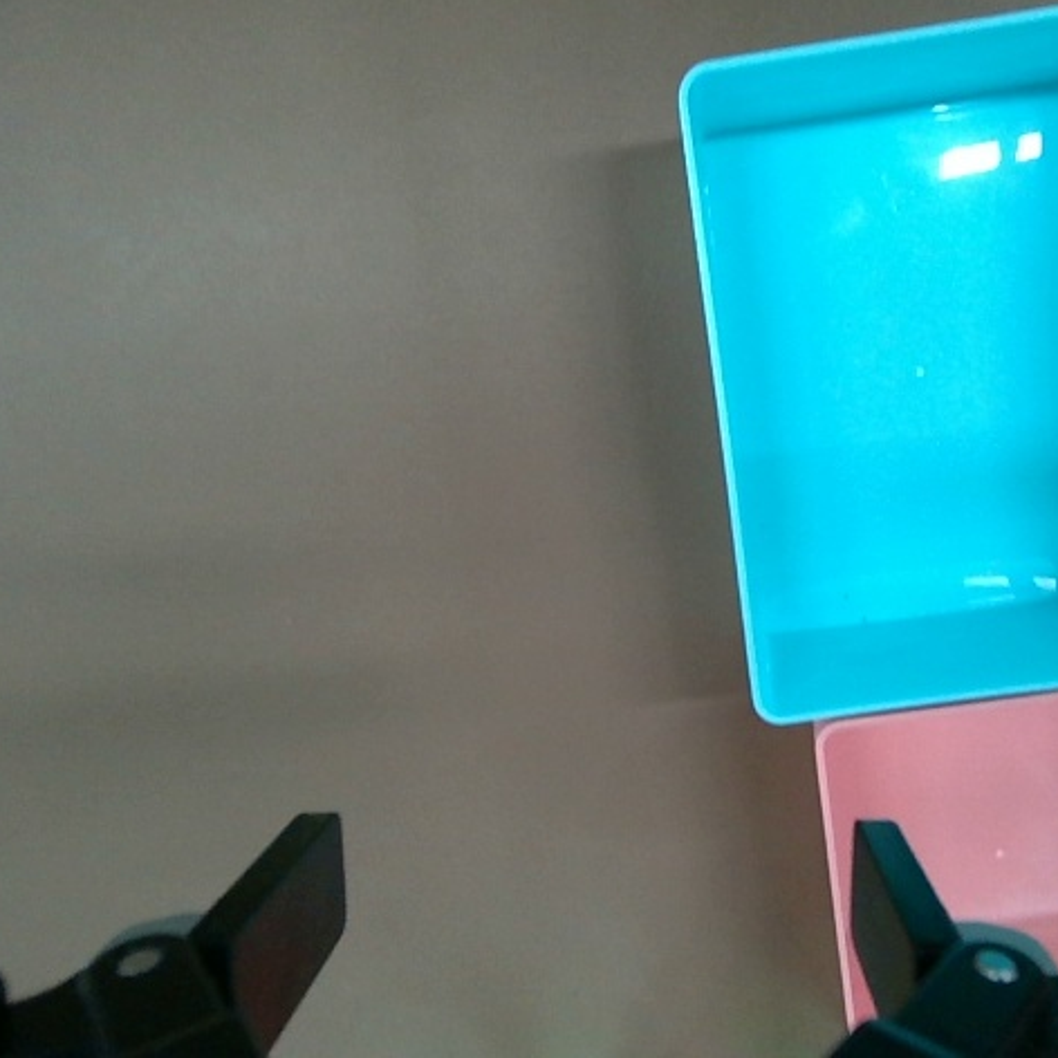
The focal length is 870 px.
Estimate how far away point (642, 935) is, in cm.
60.5
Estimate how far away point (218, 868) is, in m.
0.599
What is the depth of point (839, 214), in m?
0.491
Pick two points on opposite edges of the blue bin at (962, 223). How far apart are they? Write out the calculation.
Physical span ≈ 32.1 cm
Edge pixels: (950, 26), (1033, 689)
Span in pixels = √((1033 − 950)² + (689 − 26)²) = 668 px
